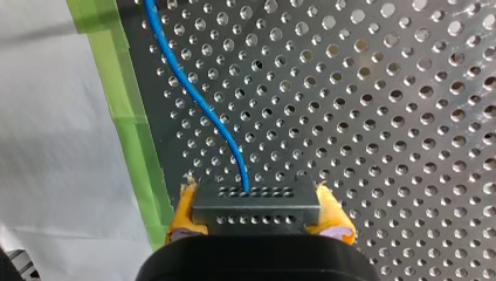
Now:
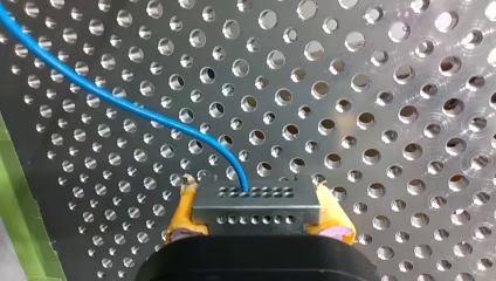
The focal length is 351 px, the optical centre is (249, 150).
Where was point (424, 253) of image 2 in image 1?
[461, 213]
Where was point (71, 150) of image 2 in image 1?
[196, 132]
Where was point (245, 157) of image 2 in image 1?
[331, 141]
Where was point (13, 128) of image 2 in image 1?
[151, 114]
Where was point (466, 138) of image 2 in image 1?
out of view
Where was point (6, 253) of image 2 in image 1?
[129, 207]
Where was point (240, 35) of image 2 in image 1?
[338, 55]
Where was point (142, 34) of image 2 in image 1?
[263, 51]
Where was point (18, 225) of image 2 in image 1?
[144, 186]
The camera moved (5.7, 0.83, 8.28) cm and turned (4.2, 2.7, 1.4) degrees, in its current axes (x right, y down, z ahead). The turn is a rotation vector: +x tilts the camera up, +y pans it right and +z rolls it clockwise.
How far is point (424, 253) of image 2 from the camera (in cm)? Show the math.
Same point in image 1: (461, 213)
Lens distortion: small
Corrected for the turn = (461, 213) rotated by (-4.2, -2.7, -1.4) degrees = (444, 233)
Shift in x = 444 − 424 = 20 px
Pixels from centre = 444 − 249 = 195 px
Depth = (focal length × move right − pixels from centre × move ahead) / shift = (351 × 5.7 − 195 × 8.28) / 20 = (2000.7 − 1614.6) / 20 = 386.1 / 20 = 19.3 cm
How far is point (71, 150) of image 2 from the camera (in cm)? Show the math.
Same point in image 1: (196, 132)
Lens distortion: small
Corrected for the turn = (196, 132) rotated by (-4.2, -2.7, -1.4) degrees = (179, 159)
Shift in x = 179 − 71 = 108 px
Pixels from centre = 179 − 249 = -70 px
Depth = (focal length × move right − pixels from centre × move ahead) / shift = (351 × 5.7 − (-70) × 8.28) / 108 = (2000.7 − (-579.6)) / 108 = 2580.3 / 108 = 23.9 cm
